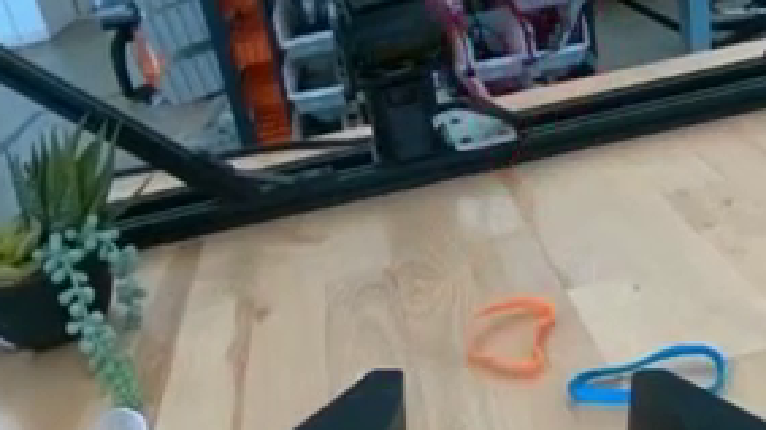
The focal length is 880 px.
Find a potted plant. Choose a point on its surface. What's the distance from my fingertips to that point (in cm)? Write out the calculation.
Where the fingertips would meet: pixel (514, 402), depth ≈ 10.9 cm
Potted plant: pixel (36, 271), depth ≈ 52.1 cm
Forward = object depth - fingertip depth = 52.1 - 10.9 = 41.2 cm
Right of the fingertips ≈ -24.5 cm
Down from the fingertips ≈ -0.8 cm
Distance = sqrt(forward^2 + right^2 + down^2) = sqrt(41.2^2 + (-24.5)^2 + (-0.8)^2) = 47.9 cm
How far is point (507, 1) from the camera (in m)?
2.149
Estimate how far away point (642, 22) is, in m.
3.566
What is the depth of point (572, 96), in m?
0.772
